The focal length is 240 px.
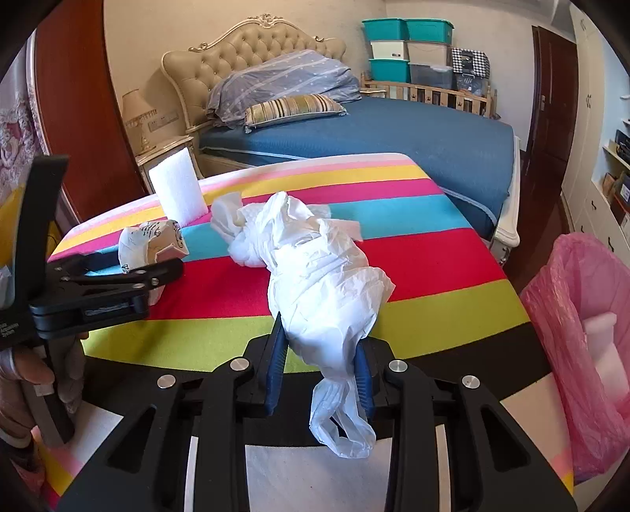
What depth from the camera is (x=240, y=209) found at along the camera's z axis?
0.17 m

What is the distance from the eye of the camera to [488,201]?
0.55 m

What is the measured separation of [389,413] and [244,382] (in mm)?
48

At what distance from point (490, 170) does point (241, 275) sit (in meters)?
0.80

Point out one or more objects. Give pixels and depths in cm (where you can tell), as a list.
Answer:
- blue sheet (394,134): 85.0 cm
- crumpled white plastic bag (315,284): 9.9 cm
- pink-lined trash bin (583,315)

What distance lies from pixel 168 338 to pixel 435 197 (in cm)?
29.5

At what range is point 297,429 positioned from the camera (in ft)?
0.35

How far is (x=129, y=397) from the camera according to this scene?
11.5 cm

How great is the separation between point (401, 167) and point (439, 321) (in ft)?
0.80

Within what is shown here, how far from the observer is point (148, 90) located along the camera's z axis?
109.9cm

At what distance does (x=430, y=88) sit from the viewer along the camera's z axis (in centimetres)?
215.9

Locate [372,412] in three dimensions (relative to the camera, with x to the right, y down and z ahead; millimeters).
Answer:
(17, 47, 63)

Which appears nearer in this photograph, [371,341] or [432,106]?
[371,341]

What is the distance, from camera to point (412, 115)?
1.15m

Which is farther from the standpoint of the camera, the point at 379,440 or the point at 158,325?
the point at 158,325

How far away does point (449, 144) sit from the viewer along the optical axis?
757mm

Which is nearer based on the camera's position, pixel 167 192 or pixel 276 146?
pixel 167 192

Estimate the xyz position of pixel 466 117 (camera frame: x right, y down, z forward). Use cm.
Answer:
(103.1, -98.8, 122.6)
